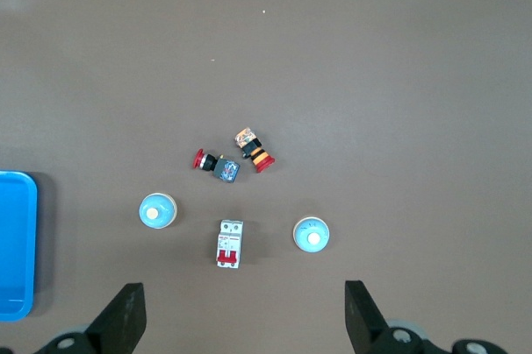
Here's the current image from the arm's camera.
the white circuit breaker at (228,250) depth value - 55.3cm
left or right the white circuit breaker at (228,250) - Left
